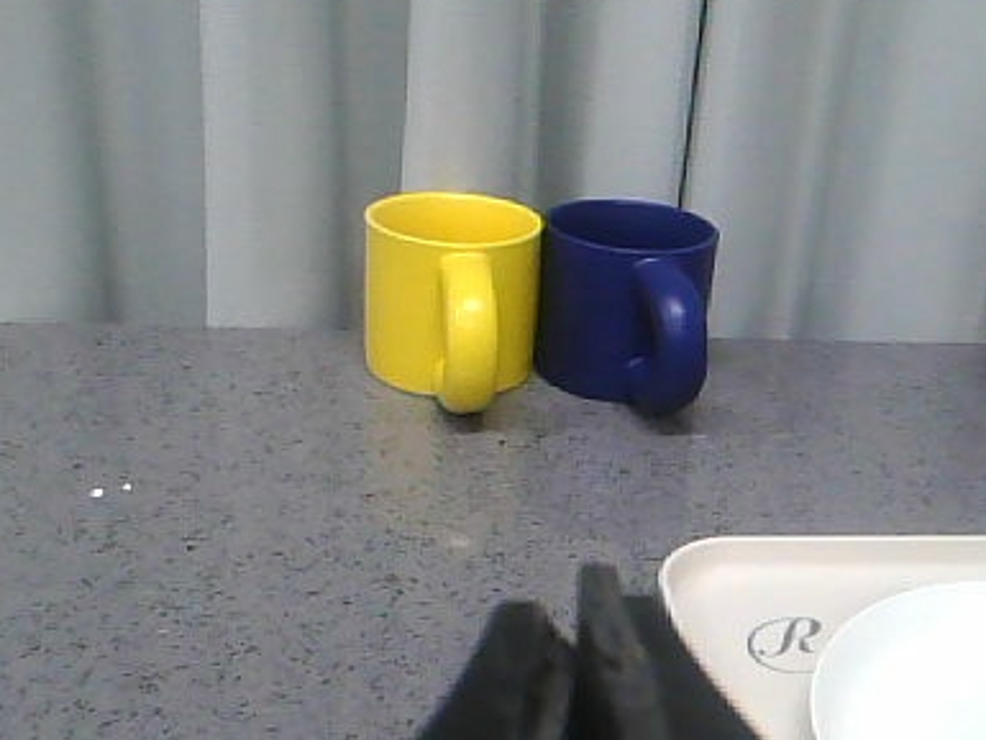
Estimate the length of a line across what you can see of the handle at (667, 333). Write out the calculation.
Actual span ≈ 7.1 cm
Edge pixels: (667, 262), (667, 413)
Span in the image = 413 − 262 = 151 px
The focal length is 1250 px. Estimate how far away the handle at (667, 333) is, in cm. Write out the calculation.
Distance = focal length × actual span ÷ span in the image = 1250 × 7.1 ÷ 151 = 58.8 cm
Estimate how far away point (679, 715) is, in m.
0.093
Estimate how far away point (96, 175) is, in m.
0.665
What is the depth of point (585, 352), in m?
0.622
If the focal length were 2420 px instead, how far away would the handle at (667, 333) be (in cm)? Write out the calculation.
Distance = focal length × actual span ÷ span in the image = 2420 × 7.1 ÷ 151 = 113.8 cm
